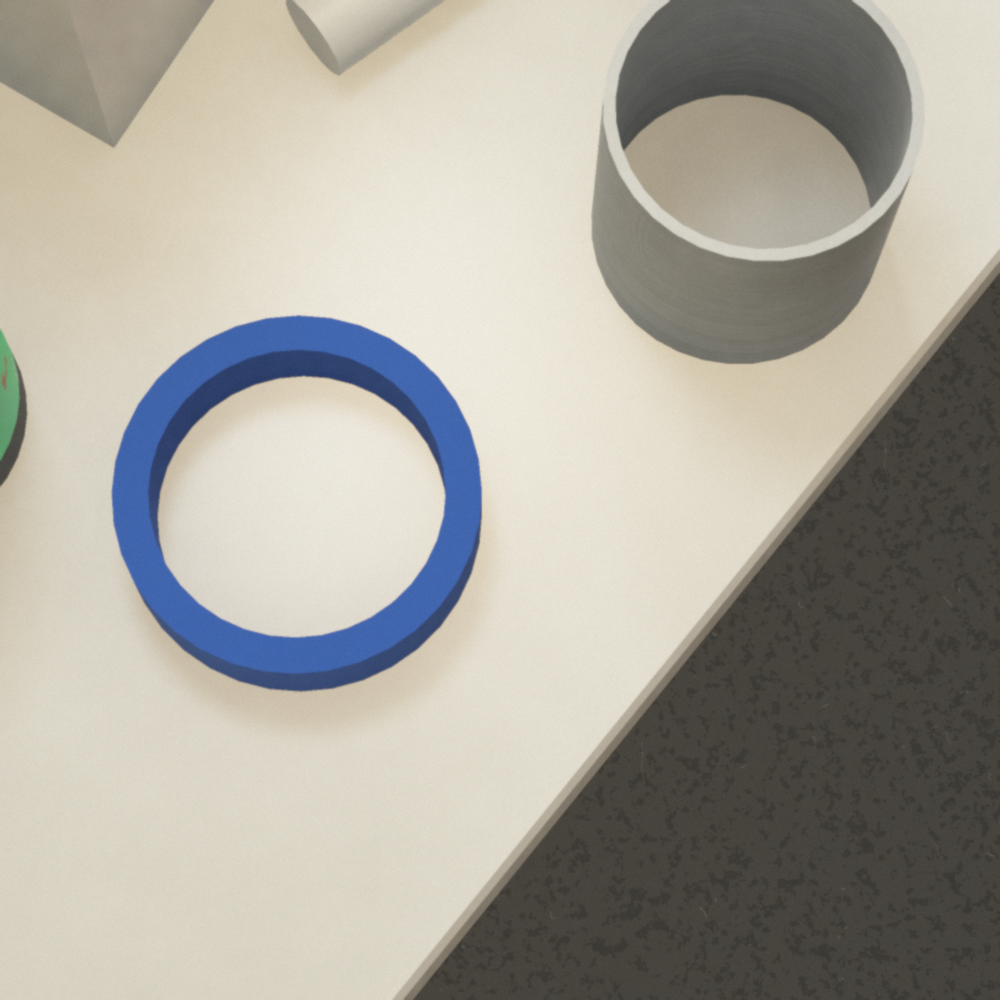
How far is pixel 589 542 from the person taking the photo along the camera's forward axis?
793 millimetres

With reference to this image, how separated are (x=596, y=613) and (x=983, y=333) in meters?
0.785

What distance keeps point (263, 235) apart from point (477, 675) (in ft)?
0.440

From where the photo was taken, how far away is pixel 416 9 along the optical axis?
813mm

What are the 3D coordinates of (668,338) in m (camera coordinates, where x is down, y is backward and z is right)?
(-0.043, -0.801, 0.045)

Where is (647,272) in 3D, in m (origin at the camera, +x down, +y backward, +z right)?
(-0.058, -0.765, 0.037)

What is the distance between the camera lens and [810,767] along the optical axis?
147.7 centimetres

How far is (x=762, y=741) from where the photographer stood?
58.25 inches

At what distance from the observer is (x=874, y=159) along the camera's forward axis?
2.609 ft

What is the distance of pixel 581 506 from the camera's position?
79.6cm

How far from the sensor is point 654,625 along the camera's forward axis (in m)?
0.788

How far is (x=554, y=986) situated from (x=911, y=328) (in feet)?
2.310

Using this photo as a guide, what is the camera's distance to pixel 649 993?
144.9cm

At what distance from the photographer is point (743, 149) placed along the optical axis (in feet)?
2.680

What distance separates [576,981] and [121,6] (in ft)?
2.572

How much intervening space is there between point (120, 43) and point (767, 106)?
176 mm

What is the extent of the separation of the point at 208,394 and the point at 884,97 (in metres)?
0.191

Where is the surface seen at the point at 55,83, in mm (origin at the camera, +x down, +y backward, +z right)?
(-110, -796, -117)
